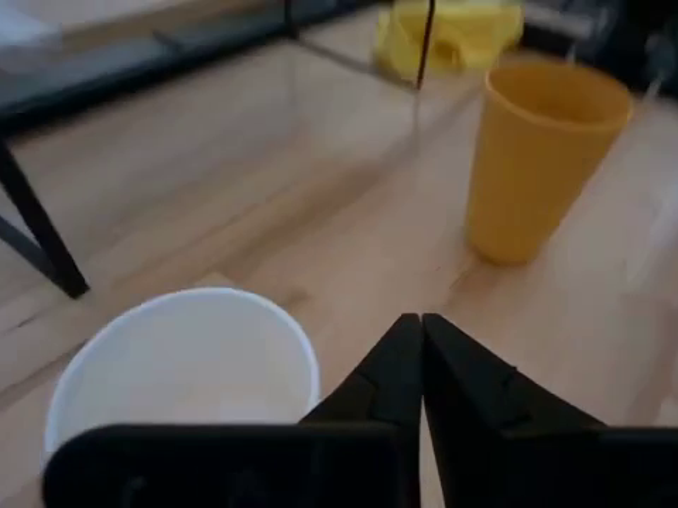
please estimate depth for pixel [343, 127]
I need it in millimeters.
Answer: Roughly 460mm.
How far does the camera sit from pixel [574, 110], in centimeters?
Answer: Roughly 28.5cm.
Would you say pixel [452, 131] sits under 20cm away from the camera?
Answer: Nope.
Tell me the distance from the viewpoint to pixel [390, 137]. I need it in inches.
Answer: Roughly 17.7in.
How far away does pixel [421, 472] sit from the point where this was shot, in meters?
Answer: Roughly 0.228m.
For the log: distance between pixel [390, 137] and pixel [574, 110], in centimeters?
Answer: Roughly 19.3cm.
